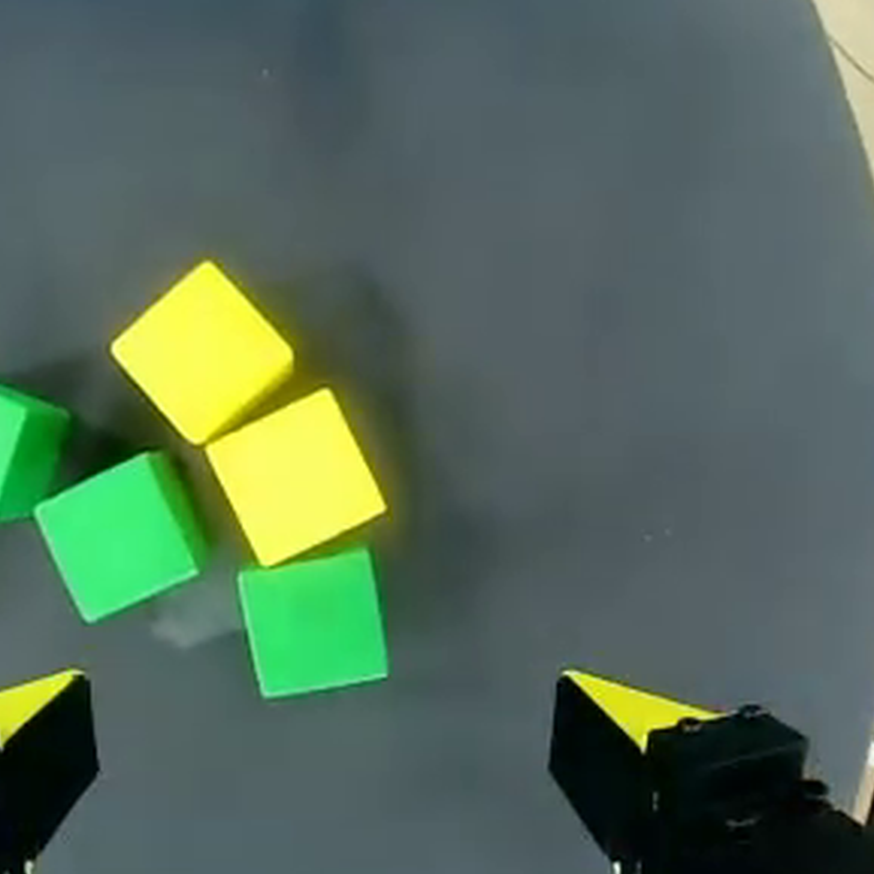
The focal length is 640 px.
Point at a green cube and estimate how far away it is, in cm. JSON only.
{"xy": [316, 633], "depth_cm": 13.2}
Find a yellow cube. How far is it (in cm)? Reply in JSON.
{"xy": [201, 352], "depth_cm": 13.1}
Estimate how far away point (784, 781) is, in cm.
6.0
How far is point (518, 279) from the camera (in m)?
0.162
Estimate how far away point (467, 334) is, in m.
0.162
